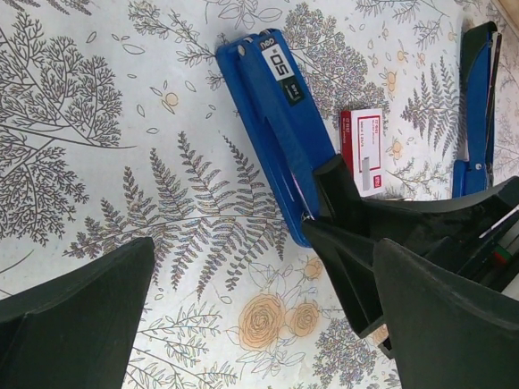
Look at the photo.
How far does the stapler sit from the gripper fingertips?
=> Approx. 102mm
